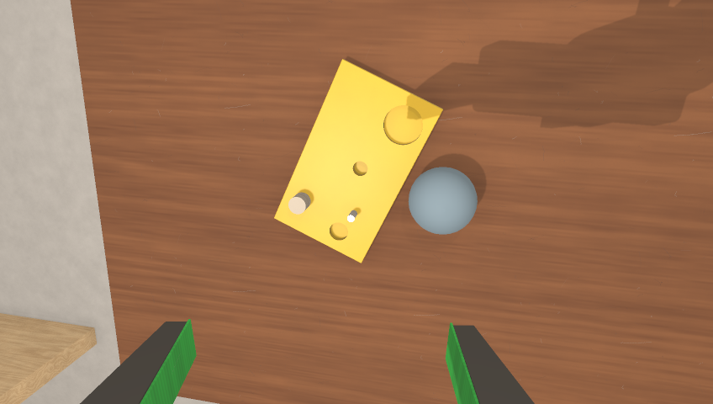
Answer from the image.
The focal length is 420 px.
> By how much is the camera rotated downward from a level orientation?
around 71 deg
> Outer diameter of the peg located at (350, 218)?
around 0.7 centimetres
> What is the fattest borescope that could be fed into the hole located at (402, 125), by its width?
around 3.4 centimetres
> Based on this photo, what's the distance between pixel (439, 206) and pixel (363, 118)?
around 10.2 centimetres
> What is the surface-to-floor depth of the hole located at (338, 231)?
around 0.6 centimetres
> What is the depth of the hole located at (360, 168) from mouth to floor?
around 0.8 centimetres
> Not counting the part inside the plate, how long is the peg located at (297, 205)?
around 1.6 centimetres
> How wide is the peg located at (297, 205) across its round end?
around 1.6 centimetres
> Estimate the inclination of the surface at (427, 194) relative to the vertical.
around 54 deg
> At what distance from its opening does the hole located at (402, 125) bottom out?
around 0.6 centimetres
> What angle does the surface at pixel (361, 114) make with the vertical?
around 90 deg
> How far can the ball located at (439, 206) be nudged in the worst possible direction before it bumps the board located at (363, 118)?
around 1.0 centimetres
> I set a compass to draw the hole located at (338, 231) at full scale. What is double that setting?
around 1.8 centimetres
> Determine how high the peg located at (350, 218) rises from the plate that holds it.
around 1.5 centimetres
